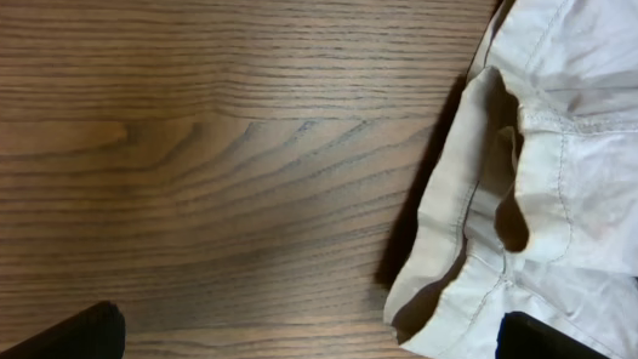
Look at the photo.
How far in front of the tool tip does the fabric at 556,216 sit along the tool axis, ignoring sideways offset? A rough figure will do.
About 4 in
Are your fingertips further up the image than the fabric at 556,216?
No
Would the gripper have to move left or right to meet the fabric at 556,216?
Right
